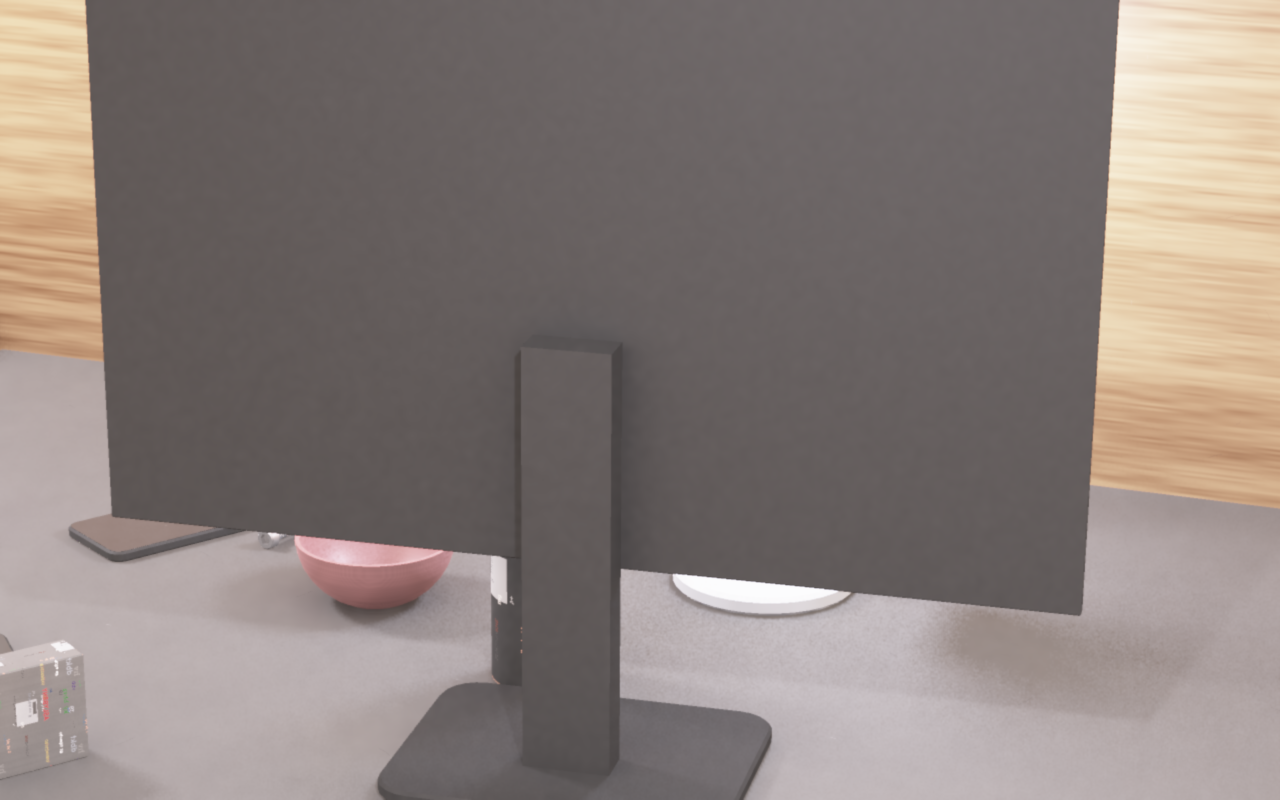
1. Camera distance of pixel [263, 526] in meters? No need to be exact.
1.8 m
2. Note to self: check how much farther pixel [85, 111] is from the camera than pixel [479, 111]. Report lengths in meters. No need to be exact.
0.8 m
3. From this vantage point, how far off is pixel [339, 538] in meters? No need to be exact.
1.8 m
